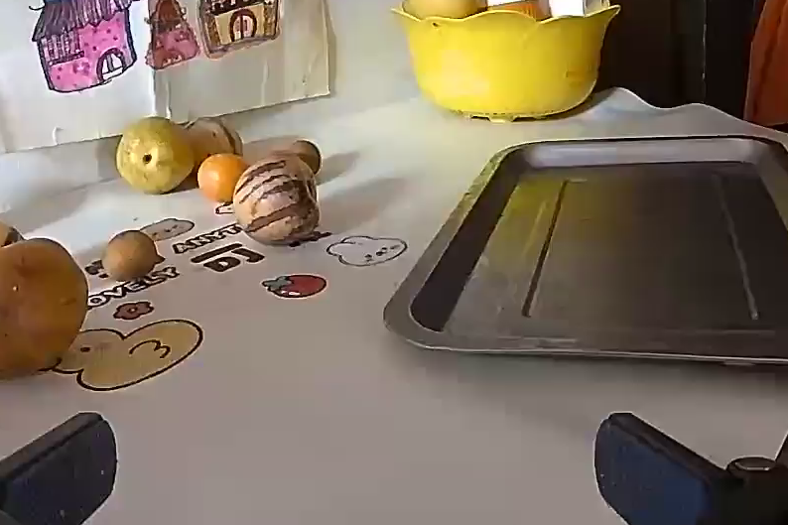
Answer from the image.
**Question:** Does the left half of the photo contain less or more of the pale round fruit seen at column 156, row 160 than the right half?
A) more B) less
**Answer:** A

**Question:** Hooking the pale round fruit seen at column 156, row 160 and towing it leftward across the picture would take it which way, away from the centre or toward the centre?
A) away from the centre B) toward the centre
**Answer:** A

